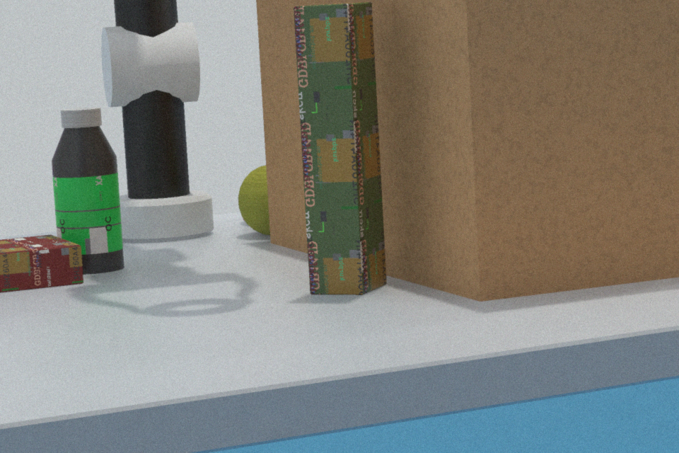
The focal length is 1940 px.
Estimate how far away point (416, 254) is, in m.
1.30
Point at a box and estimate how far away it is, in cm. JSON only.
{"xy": [340, 148], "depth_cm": 126.1}
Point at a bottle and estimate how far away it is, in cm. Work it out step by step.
Position in the image: (88, 191)
Endpoints: (80, 108), (92, 273)
Size in the image = √((92 - 80)² + (273 - 108)²) = 165 px
Real size ≈ 12.2 cm
Depth = focal length × real size / size in the image = 1940 × 12.2 / 165 = 143.4 cm
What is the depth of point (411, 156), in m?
1.29
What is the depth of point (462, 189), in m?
1.23
